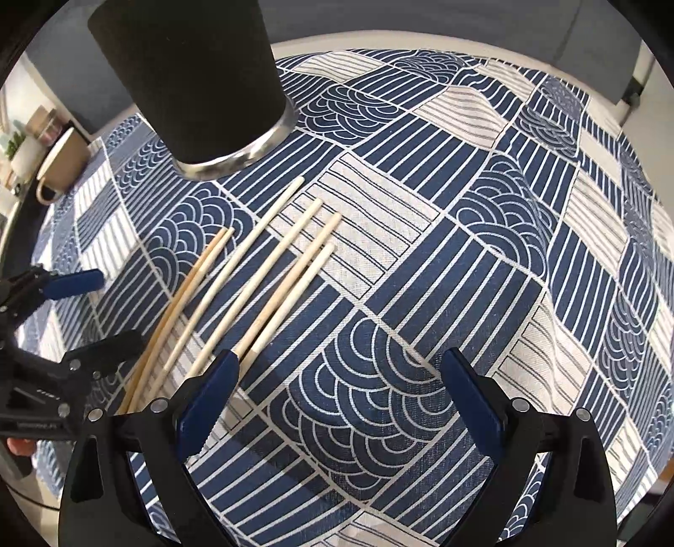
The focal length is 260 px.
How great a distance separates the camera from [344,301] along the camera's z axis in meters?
0.129

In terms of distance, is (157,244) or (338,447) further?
(157,244)

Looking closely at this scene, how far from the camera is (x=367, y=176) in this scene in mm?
153

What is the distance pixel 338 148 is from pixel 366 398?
156 mm

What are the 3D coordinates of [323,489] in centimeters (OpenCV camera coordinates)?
(-0.6, 10.4, 9.8)

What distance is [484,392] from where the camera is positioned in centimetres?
7.4

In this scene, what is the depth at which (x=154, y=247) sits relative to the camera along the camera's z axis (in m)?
0.154

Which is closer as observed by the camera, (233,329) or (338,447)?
(338,447)

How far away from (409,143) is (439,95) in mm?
88

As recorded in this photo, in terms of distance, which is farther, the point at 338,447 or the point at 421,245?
the point at 421,245

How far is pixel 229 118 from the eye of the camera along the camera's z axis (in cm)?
13.5

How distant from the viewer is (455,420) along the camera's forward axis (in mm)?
104

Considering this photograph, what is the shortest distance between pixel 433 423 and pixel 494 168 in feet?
0.549

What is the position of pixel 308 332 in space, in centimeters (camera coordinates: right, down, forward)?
(-1.4, 2.6, 12.5)

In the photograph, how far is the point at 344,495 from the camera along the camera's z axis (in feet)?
0.315

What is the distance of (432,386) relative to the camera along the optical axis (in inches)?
4.37

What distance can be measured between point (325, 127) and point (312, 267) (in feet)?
0.380

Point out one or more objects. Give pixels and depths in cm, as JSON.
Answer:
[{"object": "black holder", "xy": [190, 80], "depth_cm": 9.6}]
